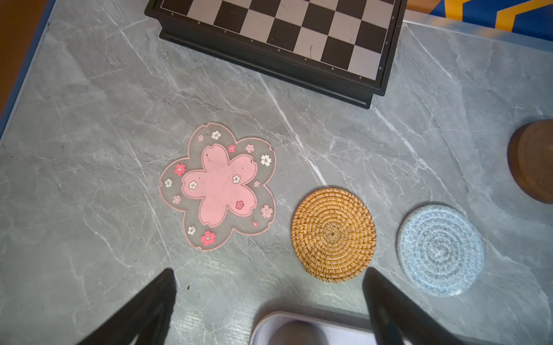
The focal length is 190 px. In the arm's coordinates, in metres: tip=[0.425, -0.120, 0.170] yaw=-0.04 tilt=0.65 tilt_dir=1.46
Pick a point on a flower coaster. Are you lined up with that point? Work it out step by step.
Flower coaster: pixel (214, 183)
Where the gripper would land, going straight down: (264, 234)
Gap right in the image ≈ -0.066 m
Gap up in the image ≈ 0.061 m
Image right, in the arm's axes = (cos(yaw), sin(yaw)) = (cos(-0.04), sin(-0.04)) = (0.999, -0.040)
Image up, in the arm's axes = (-sin(yaw), cos(yaw)) = (0.040, 0.999)
Move = gap right · image right + gap up · image up = -0.066 · (0.999, -0.040) + 0.061 · (0.040, 0.999) = (-0.063, 0.064) m
New position = tip + move = (0.425, -0.120) + (-0.063, 0.064) = (0.362, -0.056) m
Length of the move = √((-0.063)² + 0.064²) = 0.090 m
Lined up (within 0.02 m)? 0.090 ≥ 0.02, so no
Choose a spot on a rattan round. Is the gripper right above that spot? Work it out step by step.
Rattan round: pixel (333, 225)
Where the gripper would land, going straight down: (264, 234)
Gap right in the image ≈ 0.088 m
Gap up in the image ≈ 0.010 m
Image right, in the arm's axes = (cos(yaw), sin(yaw)) = (cos(-0.04), sin(-0.04)) = (0.999, -0.040)
Image up, in the arm's axes = (-sin(yaw), cos(yaw)) = (0.040, 0.999)
Move = gap right · image right + gap up · image up = 0.088 · (0.999, -0.040) + 0.010 · (0.040, 0.999) = (0.088, 0.006) m
New position = tip + move = (0.425, -0.120) + (0.088, 0.006) = (0.513, -0.114) m
Length of the move = √(0.088² + 0.006²) = 0.088 m
Lined up (within 0.02 m)? 0.088 ≥ 0.02, so no
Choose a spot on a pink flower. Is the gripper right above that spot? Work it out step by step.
Pink flower: pixel (208, 239)
Where the gripper would land, going straight down: (264, 234)
Gap right in the image ≈ -0.070 m
Gap up in the image ≈ -0.004 m
Image right, in the arm's axes = (cos(yaw), sin(yaw)) = (cos(-0.04), sin(-0.04)) = (0.999, -0.040)
Image up, in the arm's axes = (-sin(yaw), cos(yaw)) = (0.040, 0.999)
Move = gap right · image right + gap up · image up = -0.070 · (0.999, -0.040) + (-0.004) · (0.040, 0.999) = (-0.070, -0.001) m
New position = tip + move = (0.425, -0.120) + (-0.070, -0.001) = (0.355, -0.121) m
Length of the move = √((-0.070)² + (-0.001)²) = 0.070 m
Lined up (within 0.02 m)? 0.070 ≥ 0.02, so no
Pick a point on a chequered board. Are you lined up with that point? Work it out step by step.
Chequered board: pixel (333, 31)
Where the gripper would land, going straight down: (264, 234)
Gap right in the image ≈ 0.087 m
Gap up in the image ≈ 0.240 m
Image right, in the arm's axes = (cos(yaw), sin(yaw)) = (cos(-0.04), sin(-0.04)) = (0.999, -0.040)
Image up, in the arm's axes = (-sin(yaw), cos(yaw)) = (0.040, 0.999)
Move = gap right · image right + gap up · image up = 0.087 · (0.999, -0.040) + 0.240 · (0.040, 0.999) = (0.097, 0.236) m
New position = tip + move = (0.425, -0.120) + (0.097, 0.236) = (0.522, 0.116) m
Length of the move = √(0.097² + 0.236²) = 0.255 m
Lined up (within 0.02 m)? 0.255 ≥ 0.02, so no
